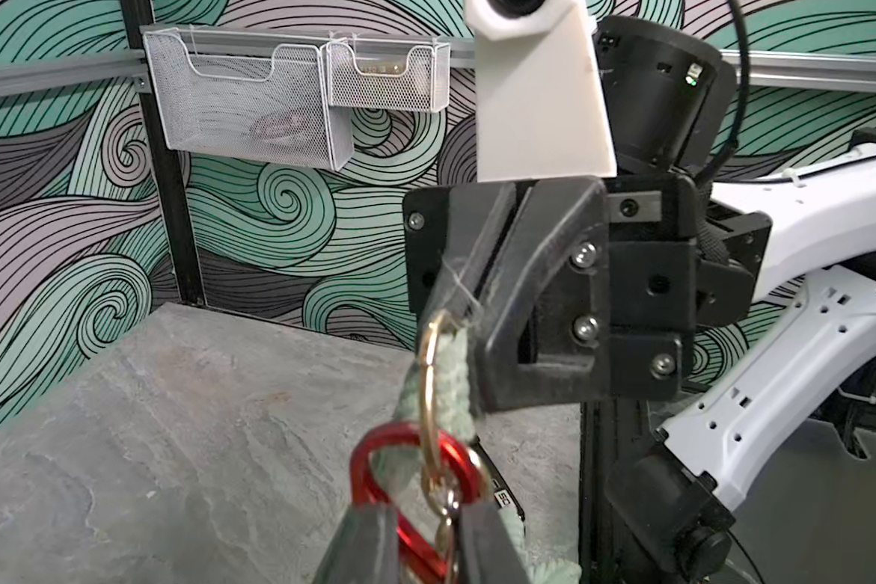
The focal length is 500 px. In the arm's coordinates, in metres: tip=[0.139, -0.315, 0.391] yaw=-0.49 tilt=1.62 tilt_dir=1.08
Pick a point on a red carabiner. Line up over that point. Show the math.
Red carabiner: pixel (417, 550)
Where the gripper would land: (427, 526)
Gap right in the image: about -0.001 m
Gap up in the image: about -0.009 m
Image right, in the arm's axes = (cos(yaw), sin(yaw)) = (cos(-0.49), sin(-0.49)) = (0.882, -0.471)
Image up, in the arm's axes = (-sin(yaw), cos(yaw)) = (0.471, 0.882)
Move = gap right * image right + gap up * image up = -0.001 * (0.882, -0.471) + (-0.009) * (0.471, 0.882) = (-0.005, -0.007) m
New position = tip + move = (0.139, -0.315) + (-0.005, -0.007) = (0.134, -0.322) m
Length of the move = sqrt((-0.005)^2 + (-0.007)^2) = 0.009 m
Lined up to begin with (within 0.02 m)? 0.009 < 0.02, so yes
